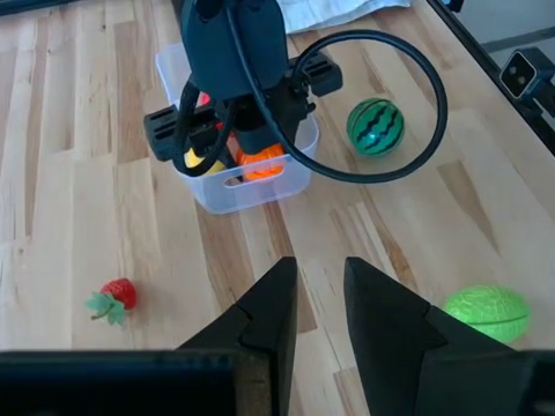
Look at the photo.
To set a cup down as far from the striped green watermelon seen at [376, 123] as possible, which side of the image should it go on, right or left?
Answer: left
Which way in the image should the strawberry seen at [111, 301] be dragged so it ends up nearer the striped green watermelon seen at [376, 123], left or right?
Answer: right
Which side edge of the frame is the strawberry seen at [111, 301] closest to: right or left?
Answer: left
